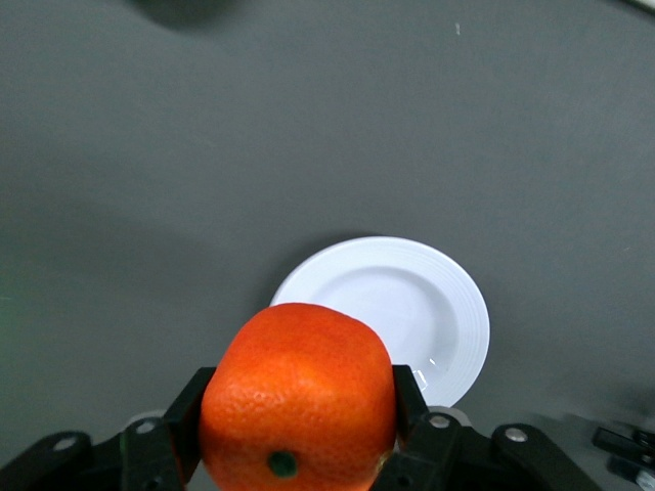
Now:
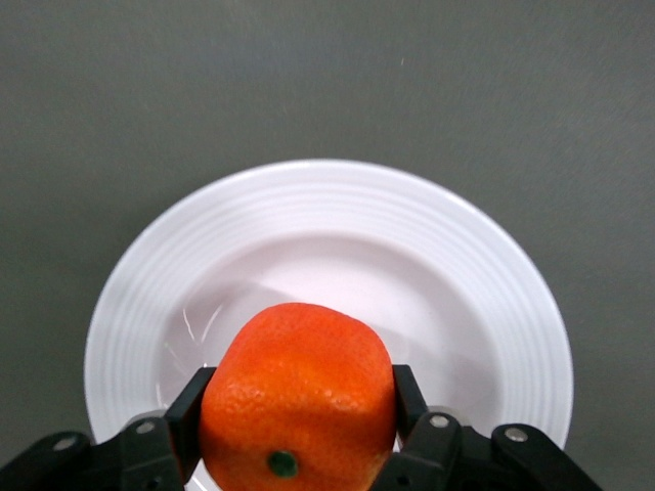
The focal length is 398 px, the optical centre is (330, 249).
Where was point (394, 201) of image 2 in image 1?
[414, 255]
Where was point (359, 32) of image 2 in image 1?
[398, 169]
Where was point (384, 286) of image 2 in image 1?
[406, 288]
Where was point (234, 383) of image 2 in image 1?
moved
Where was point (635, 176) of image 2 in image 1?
[526, 236]
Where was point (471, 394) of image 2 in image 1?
[445, 338]
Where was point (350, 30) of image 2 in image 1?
[393, 168]
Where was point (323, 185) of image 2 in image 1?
[383, 248]
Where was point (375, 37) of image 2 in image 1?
[405, 171]
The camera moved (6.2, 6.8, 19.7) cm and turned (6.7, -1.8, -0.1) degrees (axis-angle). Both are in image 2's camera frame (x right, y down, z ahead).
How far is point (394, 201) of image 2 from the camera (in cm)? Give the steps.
Same point in image 1: (414, 255)
Lens distortion: small
Corrected for the turn = (414, 255) rotated by (-6.7, 1.8, 0.1) degrees = (428, 302)
Shift in y = 302 - 201 = 101 px
Pixels from centre = 302 - 249 = 53 px
Depth = (focal length · move down - pixels from centre · move ahead) / shift = (398 · 6.8 - 53 · 19.7) / 101 = (2706.4 - 1044.1) / 101 = 1662.3 / 101 = 16.5 cm
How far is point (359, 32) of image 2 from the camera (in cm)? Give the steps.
Same point in image 1: (398, 169)
Lens distortion: small
Corrected for the turn = (398, 169) rotated by (-6.7, 1.8, 0.1) degrees = (410, 216)
Shift in y = 216 - 32 = 184 px
Pixels from centre = 216 - 249 = -33 px
Depth = (focal length · move down - pixels from centre · move ahead) / shift = (398 · 6.8 - (-33) · 19.7) / 184 = (2706.4 - (-650.1)) / 184 = 3356.5 / 184 = 18.2 cm
